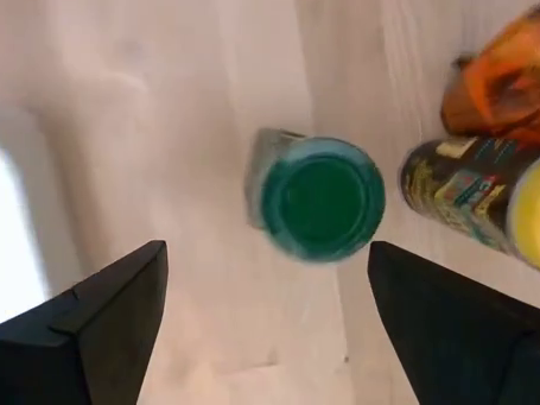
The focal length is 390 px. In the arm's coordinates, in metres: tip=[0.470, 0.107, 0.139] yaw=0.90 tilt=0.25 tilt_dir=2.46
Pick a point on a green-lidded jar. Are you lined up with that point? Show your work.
Green-lidded jar: at (319, 200)
Spot straight below the gripper: (264, 242)
Offset right in the image ≈ 0.019 m
Offset up in the image ≈ 0.015 m
Image right, in the arm's axes = (cos(yaw), sin(yaw)) = (cos(0.90), sin(0.90)) = (0.622, 0.783)
Image up, in the arm's axes = (-sin(yaw), cos(yaw)) = (-0.783, 0.622)
Move = offset right × image right + offset up × image up = 0.019 × (0.622, 0.783) + 0.015 × (-0.783, 0.622) = (0.000, 0.024) m
Target = tip + move = (0.470, 0.107) + (0.000, 0.024) = (0.470, 0.131) m
Distance to move = √(0.000² + 0.024²) = 0.024 m
Lined up (within 0.02 m)? 0.024 ≥ 0.02, so no
